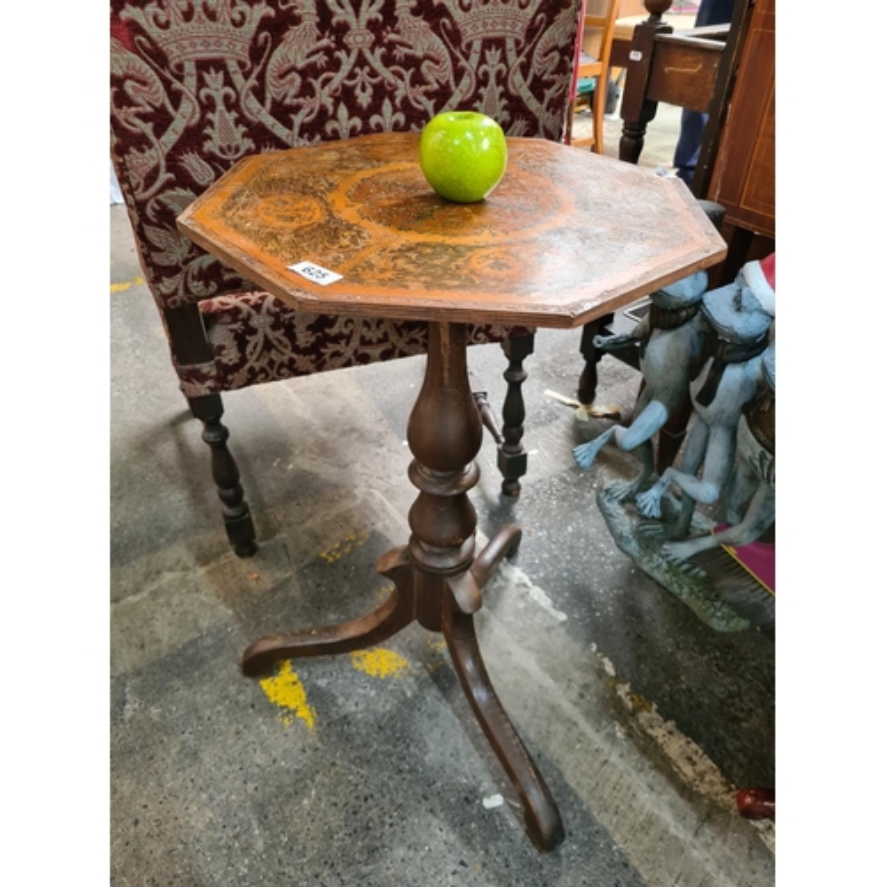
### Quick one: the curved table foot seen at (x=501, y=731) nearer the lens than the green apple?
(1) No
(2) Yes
1

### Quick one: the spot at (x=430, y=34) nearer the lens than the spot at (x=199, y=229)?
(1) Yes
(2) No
2

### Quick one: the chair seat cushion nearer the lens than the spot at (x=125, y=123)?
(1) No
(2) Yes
1

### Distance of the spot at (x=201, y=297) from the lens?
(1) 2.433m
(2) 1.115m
2

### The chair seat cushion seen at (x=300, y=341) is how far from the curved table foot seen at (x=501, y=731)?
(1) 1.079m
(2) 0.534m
2

